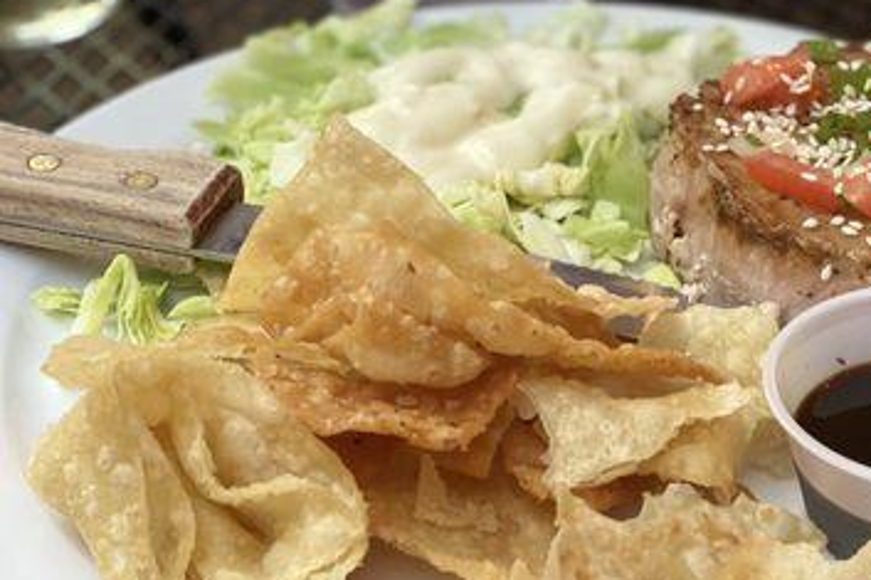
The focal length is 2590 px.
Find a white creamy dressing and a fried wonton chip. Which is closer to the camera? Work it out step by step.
White creamy dressing: at (511, 102), depth ≈ 60.8 cm
Fried wonton chip: at (428, 317), depth ≈ 46.7 cm
Depths: 46.7 < 60.8
Answer: fried wonton chip
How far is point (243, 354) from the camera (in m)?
0.481
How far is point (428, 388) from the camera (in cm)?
47.1
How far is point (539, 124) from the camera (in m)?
0.589
